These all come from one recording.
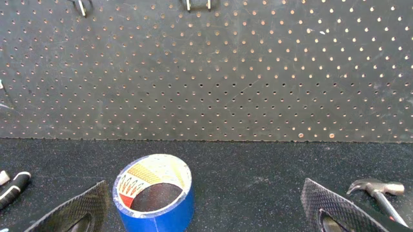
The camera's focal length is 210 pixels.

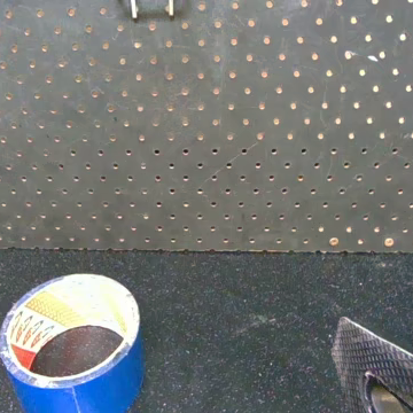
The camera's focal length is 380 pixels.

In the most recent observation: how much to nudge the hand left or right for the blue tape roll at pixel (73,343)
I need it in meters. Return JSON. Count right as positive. {"right_m": -0.071}
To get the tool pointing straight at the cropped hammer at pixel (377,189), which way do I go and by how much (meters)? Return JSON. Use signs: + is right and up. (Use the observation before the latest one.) {"right_m": 0.215, "up_m": -0.131}
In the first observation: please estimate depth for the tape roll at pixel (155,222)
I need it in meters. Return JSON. {"value_m": 0.205}
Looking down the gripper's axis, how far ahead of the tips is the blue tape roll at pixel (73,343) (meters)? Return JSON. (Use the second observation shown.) {"value_m": 0.130}
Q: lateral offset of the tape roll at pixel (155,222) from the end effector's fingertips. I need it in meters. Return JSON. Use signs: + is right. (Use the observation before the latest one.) {"right_m": -0.049}
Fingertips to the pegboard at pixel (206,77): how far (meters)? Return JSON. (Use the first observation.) {"value_m": 0.249}
